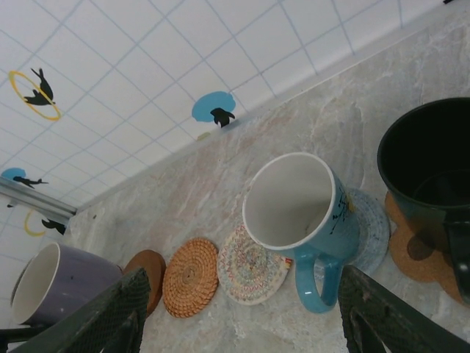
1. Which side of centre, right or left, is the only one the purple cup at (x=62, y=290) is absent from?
right
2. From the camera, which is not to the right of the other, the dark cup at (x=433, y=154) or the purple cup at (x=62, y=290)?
the purple cup
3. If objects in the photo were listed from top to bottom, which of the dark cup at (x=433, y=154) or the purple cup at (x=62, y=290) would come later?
the purple cup
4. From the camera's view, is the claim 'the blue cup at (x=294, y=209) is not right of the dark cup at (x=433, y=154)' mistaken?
no
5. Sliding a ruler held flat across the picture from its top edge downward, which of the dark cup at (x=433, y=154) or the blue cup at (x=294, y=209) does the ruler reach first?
the dark cup
